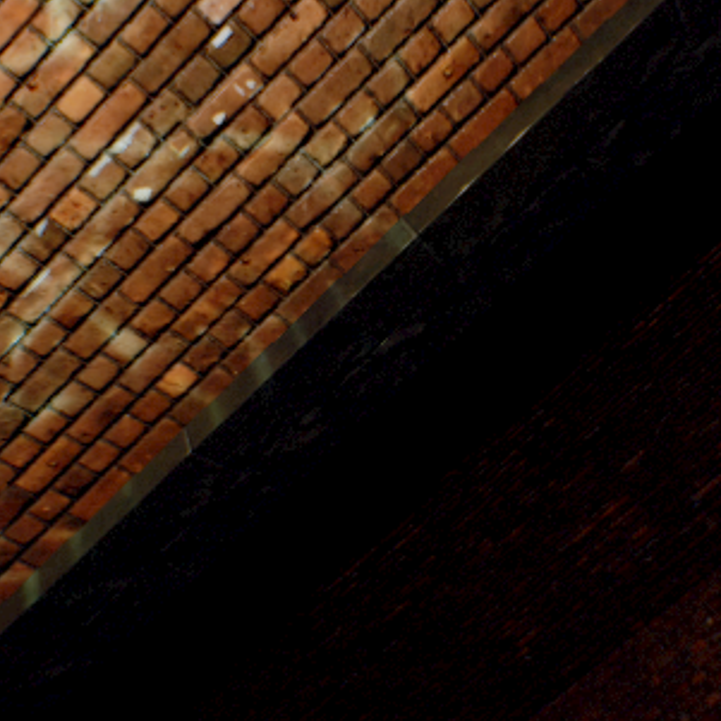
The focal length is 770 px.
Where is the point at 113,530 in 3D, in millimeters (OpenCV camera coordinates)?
(-1000, 701, 3301)

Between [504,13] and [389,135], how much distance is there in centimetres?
59

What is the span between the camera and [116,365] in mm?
3086

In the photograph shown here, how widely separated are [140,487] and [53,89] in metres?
1.58

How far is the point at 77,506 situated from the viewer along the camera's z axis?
337cm

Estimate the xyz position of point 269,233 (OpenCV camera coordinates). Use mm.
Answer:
(-327, -482, 2931)

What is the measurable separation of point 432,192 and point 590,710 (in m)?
5.31

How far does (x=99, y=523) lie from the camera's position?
11.0ft

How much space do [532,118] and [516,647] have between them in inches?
188

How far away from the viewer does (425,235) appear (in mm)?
2905

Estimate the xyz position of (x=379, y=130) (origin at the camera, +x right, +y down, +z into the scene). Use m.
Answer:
(0.08, -0.85, 2.81)

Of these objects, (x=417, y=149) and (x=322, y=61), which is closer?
(x=322, y=61)

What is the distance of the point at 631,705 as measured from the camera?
6234mm

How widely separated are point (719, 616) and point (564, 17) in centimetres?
524

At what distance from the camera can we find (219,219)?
2871mm

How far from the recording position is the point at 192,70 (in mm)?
2604

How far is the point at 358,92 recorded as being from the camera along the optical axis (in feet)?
8.97

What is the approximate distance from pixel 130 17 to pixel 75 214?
2.27ft

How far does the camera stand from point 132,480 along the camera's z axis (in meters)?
3.34
